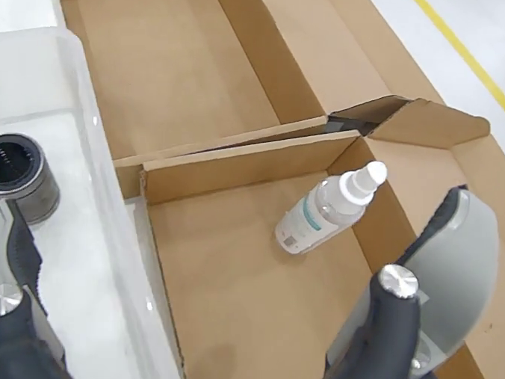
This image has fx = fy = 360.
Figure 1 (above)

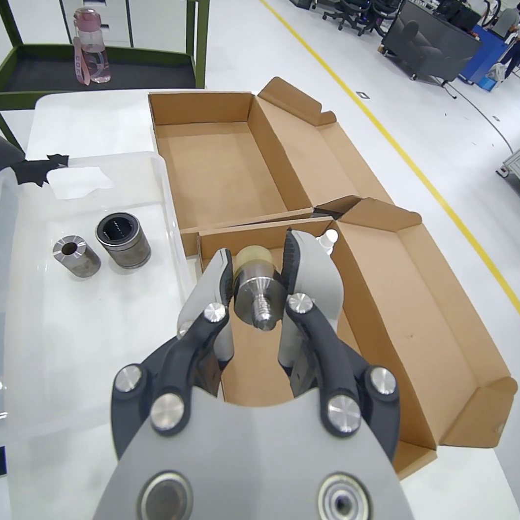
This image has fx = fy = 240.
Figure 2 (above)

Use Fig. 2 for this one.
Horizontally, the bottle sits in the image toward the left.
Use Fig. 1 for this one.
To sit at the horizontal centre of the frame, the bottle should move left.
